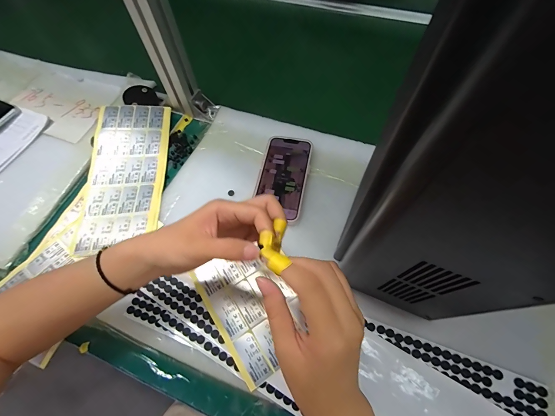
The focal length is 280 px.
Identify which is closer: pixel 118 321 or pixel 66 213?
pixel 118 321

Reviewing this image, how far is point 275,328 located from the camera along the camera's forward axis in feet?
0.679

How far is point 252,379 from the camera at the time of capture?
12.41 inches

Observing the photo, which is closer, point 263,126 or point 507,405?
point 507,405

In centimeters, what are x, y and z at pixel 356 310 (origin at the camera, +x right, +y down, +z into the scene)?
(6.1, 7.9, 21.0)

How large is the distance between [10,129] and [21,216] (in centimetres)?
21.3

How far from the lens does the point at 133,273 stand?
10.42 inches

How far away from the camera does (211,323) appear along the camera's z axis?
343mm

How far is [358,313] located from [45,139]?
1.970 feet

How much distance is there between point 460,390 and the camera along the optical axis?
11.91 inches

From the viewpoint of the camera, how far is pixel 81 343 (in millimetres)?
351

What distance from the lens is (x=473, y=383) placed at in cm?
30.8

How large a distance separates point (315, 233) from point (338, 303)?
0.231m

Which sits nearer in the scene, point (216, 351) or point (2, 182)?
point (216, 351)

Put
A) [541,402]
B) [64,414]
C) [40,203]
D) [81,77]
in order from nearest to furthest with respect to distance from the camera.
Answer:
[541,402], [40,203], [81,77], [64,414]

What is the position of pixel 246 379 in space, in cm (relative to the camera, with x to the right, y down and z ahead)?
(-3.6, 19.7, 31.6)

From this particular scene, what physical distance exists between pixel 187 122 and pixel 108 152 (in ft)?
0.472

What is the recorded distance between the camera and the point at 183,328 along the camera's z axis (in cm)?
34.4

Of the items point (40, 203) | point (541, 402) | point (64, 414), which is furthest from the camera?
point (64, 414)

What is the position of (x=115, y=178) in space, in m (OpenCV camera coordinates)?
(-0.267, -0.049, 0.455)

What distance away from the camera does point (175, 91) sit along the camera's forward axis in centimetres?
49.5

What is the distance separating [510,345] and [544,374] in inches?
1.71
